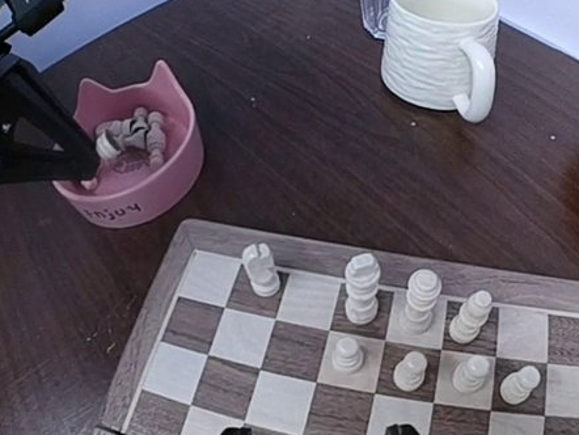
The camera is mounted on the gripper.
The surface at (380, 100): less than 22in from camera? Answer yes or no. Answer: yes
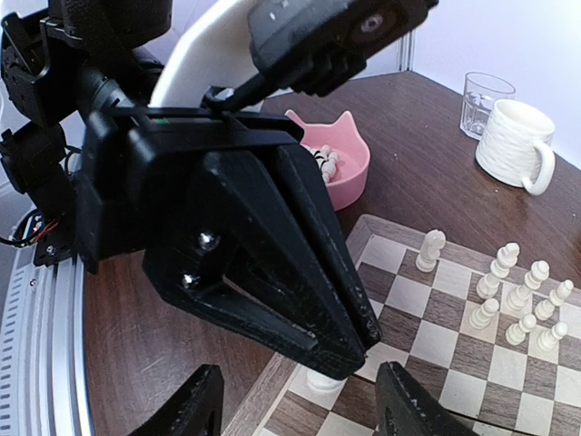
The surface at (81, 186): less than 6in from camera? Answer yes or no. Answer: yes
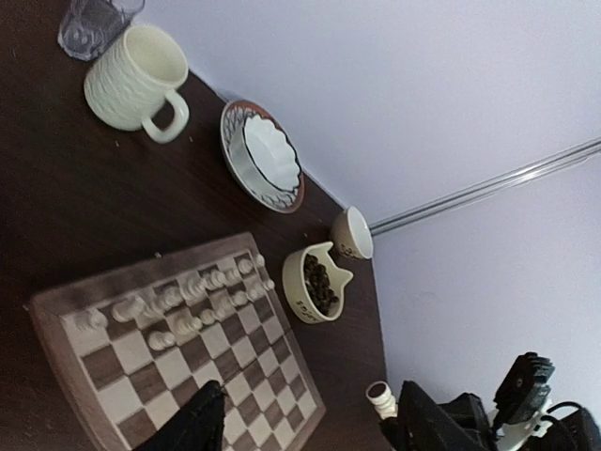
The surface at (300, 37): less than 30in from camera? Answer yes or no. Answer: yes
